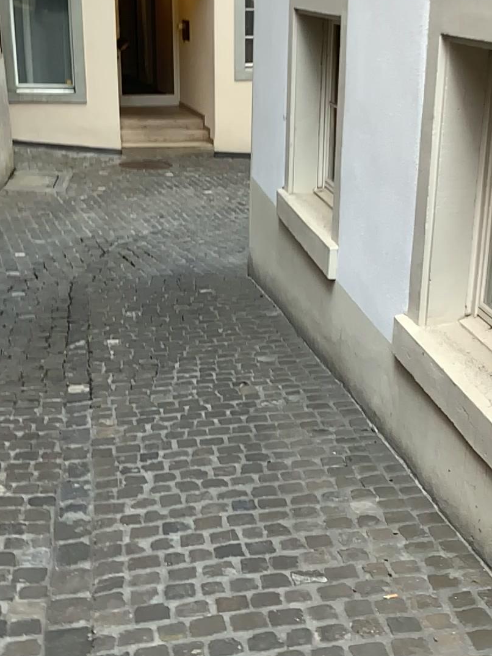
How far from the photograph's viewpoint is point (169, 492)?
349 centimetres

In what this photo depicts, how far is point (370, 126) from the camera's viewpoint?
4.00m

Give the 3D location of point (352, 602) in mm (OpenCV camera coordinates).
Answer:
(300, 772, 2737)

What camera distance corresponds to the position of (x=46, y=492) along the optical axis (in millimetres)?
3507

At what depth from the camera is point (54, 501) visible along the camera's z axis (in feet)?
11.3

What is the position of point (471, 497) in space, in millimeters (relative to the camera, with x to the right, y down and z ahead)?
(708, 531, 3027)

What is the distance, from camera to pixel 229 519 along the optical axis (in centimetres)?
327

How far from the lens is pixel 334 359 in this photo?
4.67 meters

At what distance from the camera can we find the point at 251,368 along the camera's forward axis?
15.6 feet

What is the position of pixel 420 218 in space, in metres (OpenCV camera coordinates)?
(0.62, -0.39, 3.41)

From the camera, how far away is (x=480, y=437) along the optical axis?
2958 mm

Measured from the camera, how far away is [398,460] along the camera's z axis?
12.1 ft
